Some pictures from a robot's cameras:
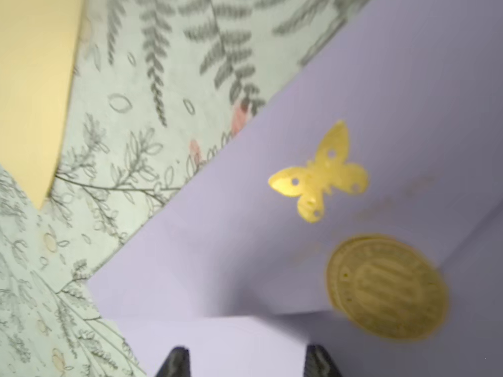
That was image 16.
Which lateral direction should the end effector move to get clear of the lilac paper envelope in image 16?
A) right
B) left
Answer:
B)
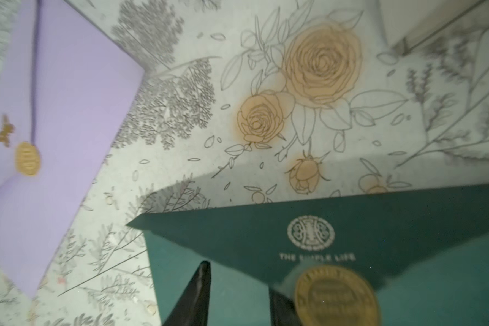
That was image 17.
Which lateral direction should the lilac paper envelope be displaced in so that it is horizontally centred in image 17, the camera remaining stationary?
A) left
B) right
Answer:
B)
